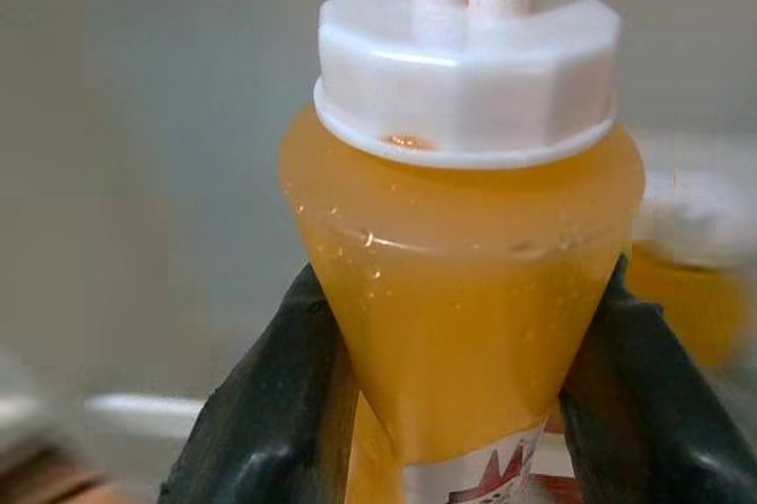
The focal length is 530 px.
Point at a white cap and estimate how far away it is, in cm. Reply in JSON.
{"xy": [449, 73], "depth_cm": 5.3}
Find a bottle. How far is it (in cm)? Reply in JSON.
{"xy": [464, 175], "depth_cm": 5.9}
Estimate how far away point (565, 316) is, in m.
0.064
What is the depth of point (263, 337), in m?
0.067
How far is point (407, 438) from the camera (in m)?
0.080
